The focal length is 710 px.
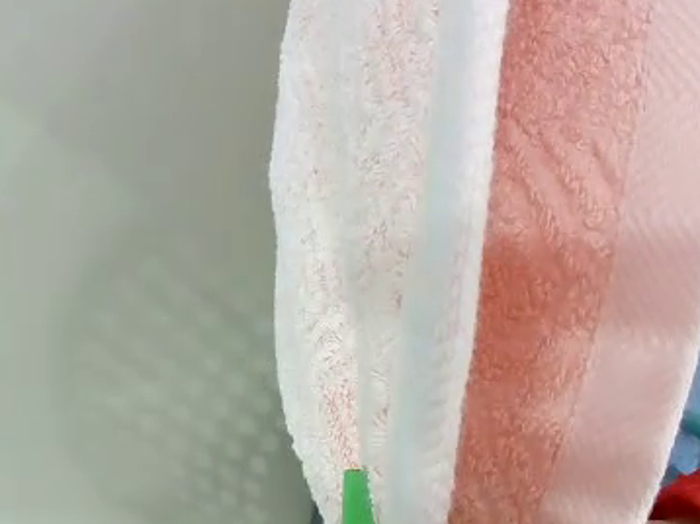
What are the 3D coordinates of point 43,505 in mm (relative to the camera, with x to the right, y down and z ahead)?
(-230, 177, 472)

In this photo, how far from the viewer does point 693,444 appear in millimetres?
1846

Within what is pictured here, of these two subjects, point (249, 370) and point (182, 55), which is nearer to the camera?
point (182, 55)

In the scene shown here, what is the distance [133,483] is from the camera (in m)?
0.49

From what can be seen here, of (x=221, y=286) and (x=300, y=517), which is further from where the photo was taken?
(x=300, y=517)

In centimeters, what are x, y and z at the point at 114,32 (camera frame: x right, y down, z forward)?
(-15.4, -15.4, 43.4)

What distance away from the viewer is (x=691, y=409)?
1824 millimetres

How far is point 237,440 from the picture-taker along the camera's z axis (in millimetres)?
506

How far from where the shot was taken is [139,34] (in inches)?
17.28

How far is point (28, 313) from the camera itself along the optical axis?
44.8cm

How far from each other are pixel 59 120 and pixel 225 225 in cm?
13.4

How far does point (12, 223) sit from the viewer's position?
0.44m

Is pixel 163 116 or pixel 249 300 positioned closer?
pixel 163 116

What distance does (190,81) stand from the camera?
0.45 meters

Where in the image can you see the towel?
(515, 247)

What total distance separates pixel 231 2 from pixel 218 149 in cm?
10.1

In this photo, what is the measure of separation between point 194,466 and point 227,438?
0.108 feet

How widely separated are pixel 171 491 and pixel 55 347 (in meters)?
0.14
